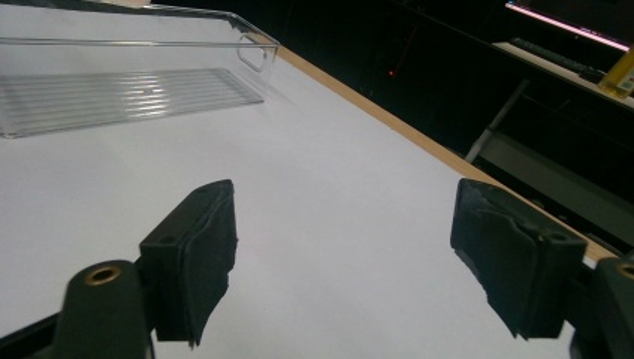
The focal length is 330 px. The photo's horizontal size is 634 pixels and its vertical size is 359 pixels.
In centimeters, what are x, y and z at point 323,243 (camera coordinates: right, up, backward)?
(0.6, -5.0, -25.3)

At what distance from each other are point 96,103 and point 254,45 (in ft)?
0.544

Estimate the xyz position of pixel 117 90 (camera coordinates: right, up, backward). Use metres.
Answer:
(-0.202, 0.090, -0.328)

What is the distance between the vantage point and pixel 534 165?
152.0cm

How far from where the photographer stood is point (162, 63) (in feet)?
1.253

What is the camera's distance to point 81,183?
0.228 m

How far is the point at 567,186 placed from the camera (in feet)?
4.815

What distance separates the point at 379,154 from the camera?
1.281 feet

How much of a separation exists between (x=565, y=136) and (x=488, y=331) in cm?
175.2

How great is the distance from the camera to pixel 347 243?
25.9 cm

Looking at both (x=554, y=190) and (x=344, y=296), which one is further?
(x=554, y=190)

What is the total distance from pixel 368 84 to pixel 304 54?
42.5cm

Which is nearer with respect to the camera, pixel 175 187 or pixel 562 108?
pixel 175 187

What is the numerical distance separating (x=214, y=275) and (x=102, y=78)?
0.349 metres

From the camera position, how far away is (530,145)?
1.624m

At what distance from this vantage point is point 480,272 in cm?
8.2

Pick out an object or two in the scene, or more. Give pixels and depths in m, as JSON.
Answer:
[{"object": "tray", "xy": [135, 83], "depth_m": 0.348}]

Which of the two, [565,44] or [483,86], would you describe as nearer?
[565,44]
